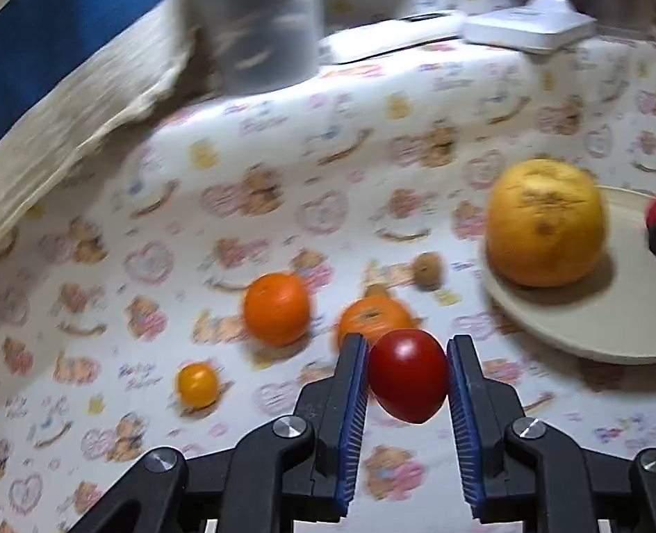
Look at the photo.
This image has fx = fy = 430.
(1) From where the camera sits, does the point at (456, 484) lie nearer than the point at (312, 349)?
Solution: yes
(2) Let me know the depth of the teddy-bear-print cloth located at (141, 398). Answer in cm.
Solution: 26.5 centimeters or so.
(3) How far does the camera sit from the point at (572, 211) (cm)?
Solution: Somewhere near 22.0 centimeters.
